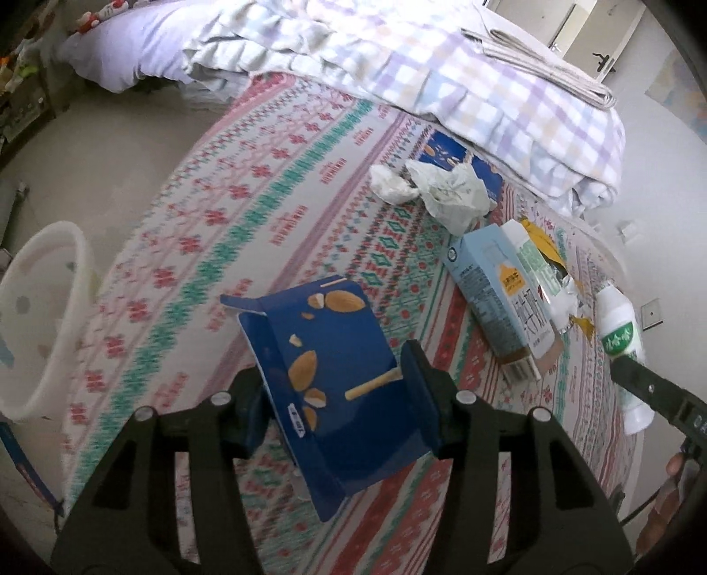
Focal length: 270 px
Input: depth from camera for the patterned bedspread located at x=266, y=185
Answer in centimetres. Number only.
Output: 19.5
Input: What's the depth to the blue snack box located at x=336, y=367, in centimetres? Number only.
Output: 10.6
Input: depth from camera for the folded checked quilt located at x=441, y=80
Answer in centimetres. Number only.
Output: 21.7
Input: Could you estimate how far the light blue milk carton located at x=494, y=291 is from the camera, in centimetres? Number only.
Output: 16.1
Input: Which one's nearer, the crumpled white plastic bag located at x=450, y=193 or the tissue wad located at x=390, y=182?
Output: crumpled white plastic bag
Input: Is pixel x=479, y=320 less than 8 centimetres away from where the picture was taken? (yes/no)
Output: no
